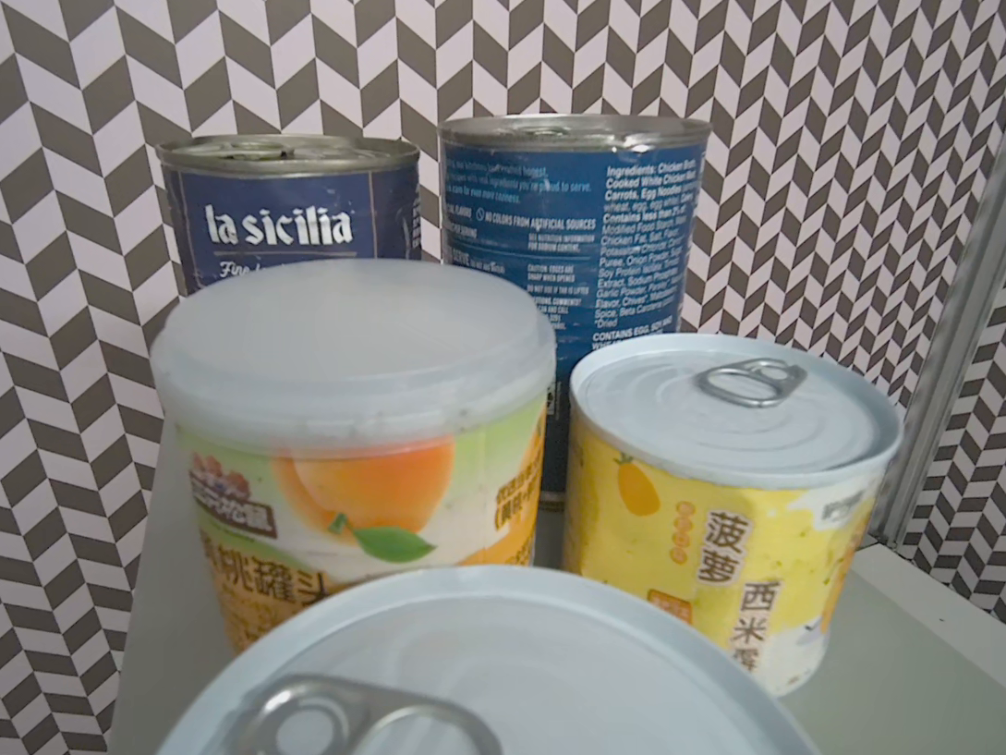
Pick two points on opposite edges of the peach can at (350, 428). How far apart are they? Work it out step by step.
Real size ≈ 6.9 cm
Edges: (187, 478), (552, 368)
Size in pixels = √((552 - 187)² + (478 - 368)²) = 381 px
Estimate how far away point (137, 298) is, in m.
0.383
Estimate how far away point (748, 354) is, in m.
0.177
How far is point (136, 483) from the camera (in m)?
0.430
